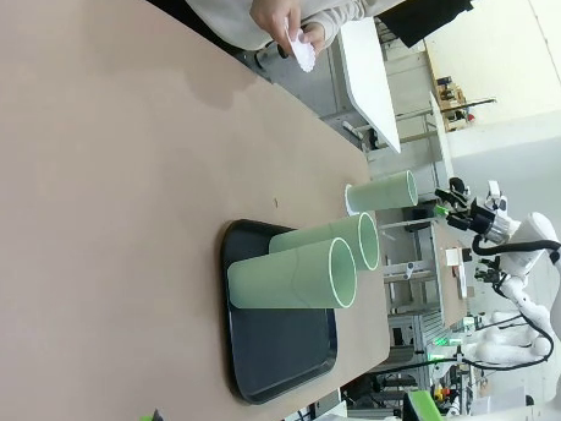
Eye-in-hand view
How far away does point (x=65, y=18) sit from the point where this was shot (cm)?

40.9 centimetres

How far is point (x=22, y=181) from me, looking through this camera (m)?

0.351 metres

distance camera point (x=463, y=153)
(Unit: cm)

392.1 centimetres

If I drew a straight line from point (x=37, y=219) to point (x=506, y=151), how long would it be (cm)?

420.8 centimetres

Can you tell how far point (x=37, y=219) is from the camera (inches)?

14.1 inches

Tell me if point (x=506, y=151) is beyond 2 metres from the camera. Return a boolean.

true

